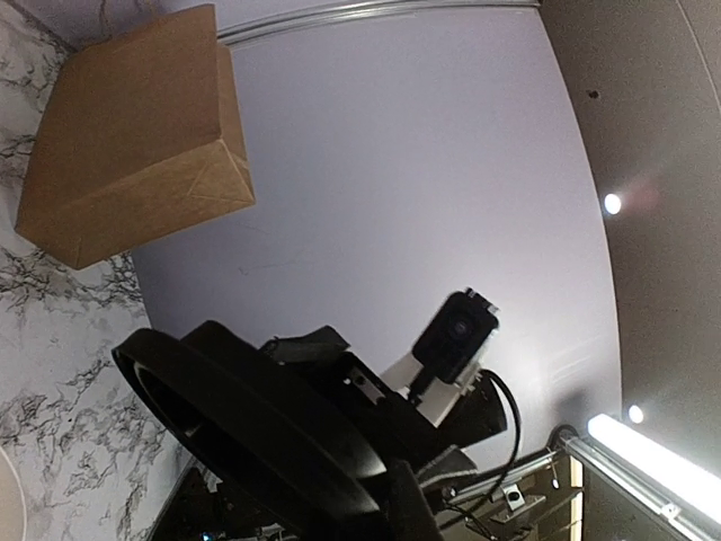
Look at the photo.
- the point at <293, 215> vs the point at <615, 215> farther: the point at <615, 215>
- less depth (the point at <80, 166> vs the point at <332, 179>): the point at <80, 166>
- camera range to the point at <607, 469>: 0.571 m
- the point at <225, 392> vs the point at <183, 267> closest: the point at <225, 392>
